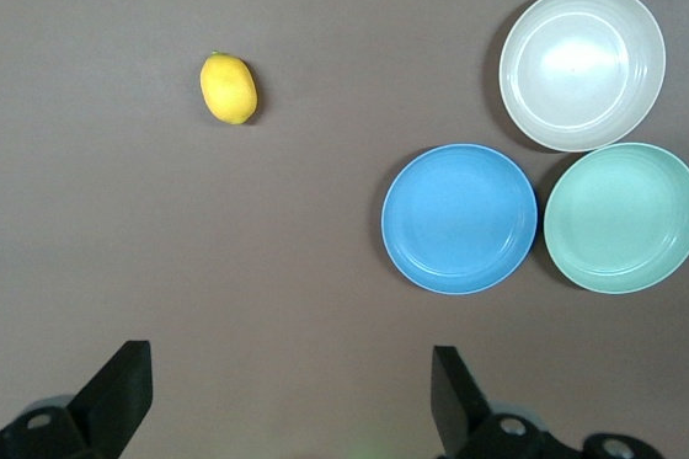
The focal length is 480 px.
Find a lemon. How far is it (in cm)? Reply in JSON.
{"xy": [227, 81], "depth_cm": 55.1}
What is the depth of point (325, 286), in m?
0.654
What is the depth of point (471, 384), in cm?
12.5
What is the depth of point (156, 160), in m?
0.629
